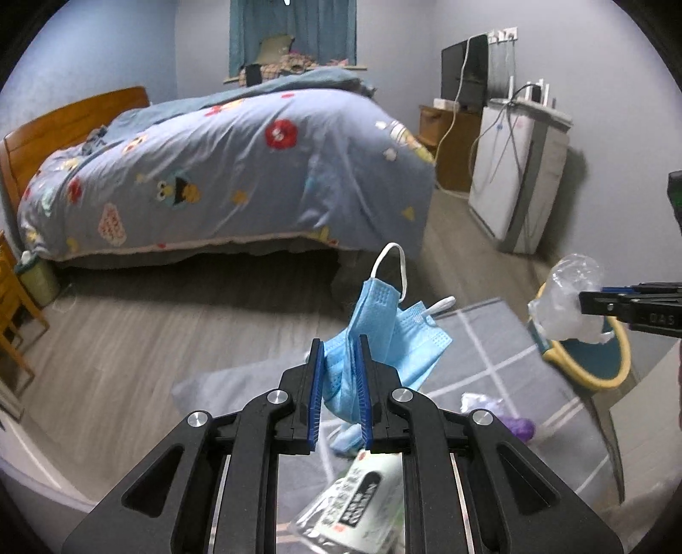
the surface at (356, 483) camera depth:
19.8 cm
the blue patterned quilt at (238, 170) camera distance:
54.2 cm
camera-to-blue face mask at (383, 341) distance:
13.8 cm
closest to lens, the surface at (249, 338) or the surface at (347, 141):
the surface at (347, 141)
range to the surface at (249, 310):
72.1 cm
